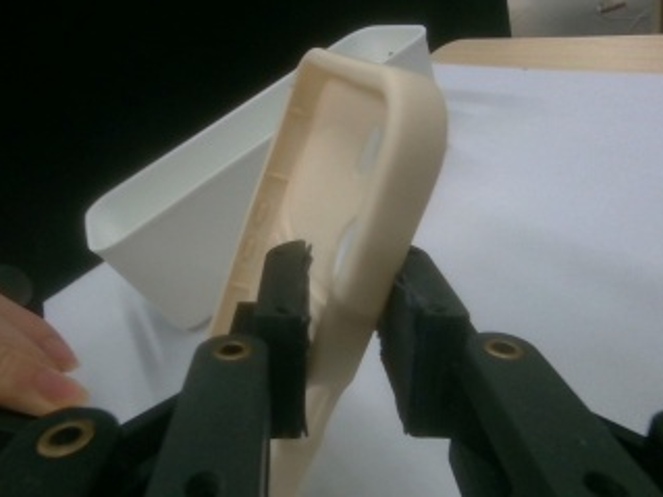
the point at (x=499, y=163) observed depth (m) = 0.337
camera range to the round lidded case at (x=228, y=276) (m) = no round lidded case in this image
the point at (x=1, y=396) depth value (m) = 0.127
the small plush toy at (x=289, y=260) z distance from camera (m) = no small plush toy in view
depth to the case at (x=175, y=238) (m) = 0.285
